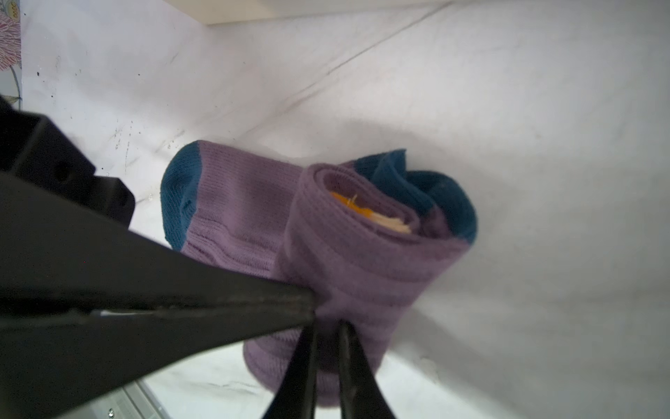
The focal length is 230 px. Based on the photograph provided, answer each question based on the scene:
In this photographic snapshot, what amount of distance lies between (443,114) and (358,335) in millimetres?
84

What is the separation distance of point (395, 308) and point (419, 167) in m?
0.051

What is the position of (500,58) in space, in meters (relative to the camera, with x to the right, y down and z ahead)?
(0.059, -0.045, 0.080)

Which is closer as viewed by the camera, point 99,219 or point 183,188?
point 99,219

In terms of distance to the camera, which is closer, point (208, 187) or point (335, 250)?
point (335, 250)

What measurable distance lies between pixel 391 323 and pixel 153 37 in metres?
0.248

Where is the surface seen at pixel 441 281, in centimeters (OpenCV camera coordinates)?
(4.7, 3.2, 9.5)

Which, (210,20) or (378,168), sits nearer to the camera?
(378,168)

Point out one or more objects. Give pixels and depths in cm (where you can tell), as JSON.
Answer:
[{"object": "white marble table", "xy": [508, 108], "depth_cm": 8.0}, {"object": "part-rolled purple ribbed socks", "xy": [362, 261]}]

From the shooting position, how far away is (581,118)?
0.235ft

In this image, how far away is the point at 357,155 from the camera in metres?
0.107

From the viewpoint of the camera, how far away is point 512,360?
8.5cm

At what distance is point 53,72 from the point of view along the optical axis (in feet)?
1.003

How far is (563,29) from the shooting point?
0.072m

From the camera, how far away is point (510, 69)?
79 mm

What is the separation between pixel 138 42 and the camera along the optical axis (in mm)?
196

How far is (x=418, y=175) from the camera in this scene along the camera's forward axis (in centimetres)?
9.2

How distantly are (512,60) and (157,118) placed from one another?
0.228 metres
